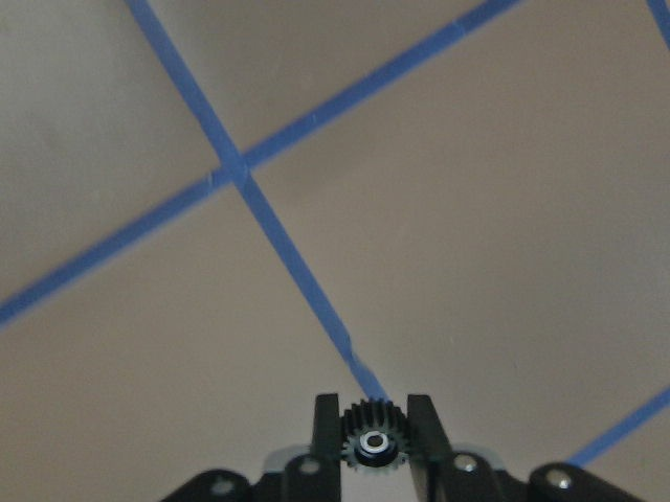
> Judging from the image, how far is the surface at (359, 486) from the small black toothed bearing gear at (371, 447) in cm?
15 centimetres.
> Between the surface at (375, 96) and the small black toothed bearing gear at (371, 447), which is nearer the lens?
The small black toothed bearing gear at (371, 447).
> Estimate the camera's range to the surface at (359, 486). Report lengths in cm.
27 centimetres.
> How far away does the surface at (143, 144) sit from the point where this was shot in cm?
25 centimetres.
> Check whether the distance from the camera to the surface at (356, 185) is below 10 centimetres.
No.
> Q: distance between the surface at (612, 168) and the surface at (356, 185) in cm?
14 centimetres.
